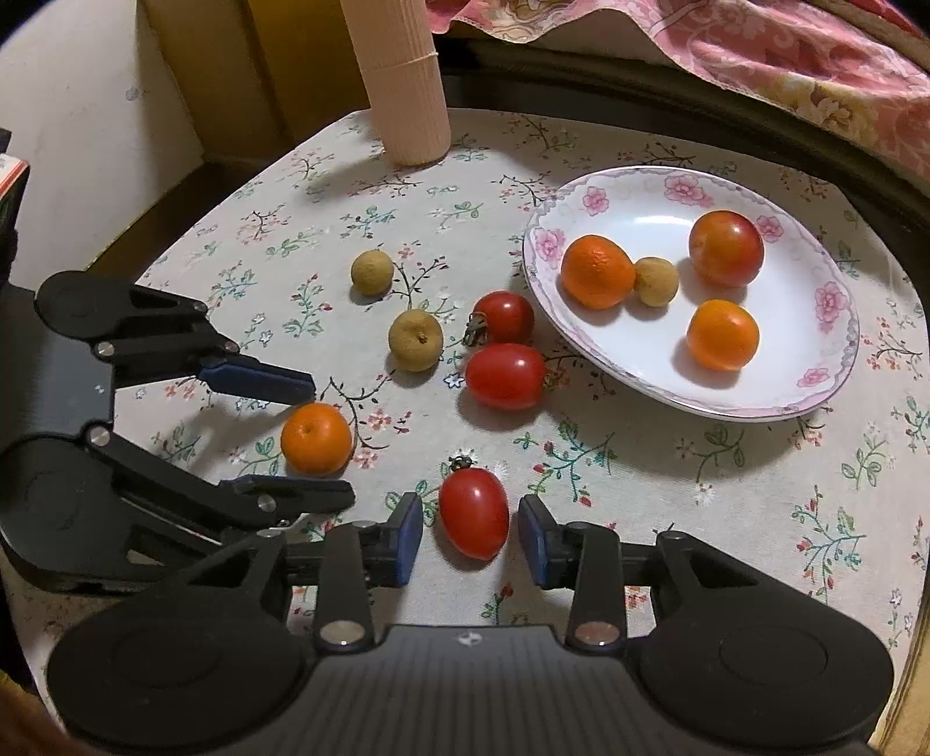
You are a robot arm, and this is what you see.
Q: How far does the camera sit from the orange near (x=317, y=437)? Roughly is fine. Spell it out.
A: one hundred seventy-two millimetres
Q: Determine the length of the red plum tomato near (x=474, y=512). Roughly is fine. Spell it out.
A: thirty-three millimetres
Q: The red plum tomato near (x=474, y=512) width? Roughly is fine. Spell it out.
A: twenty-three millimetres
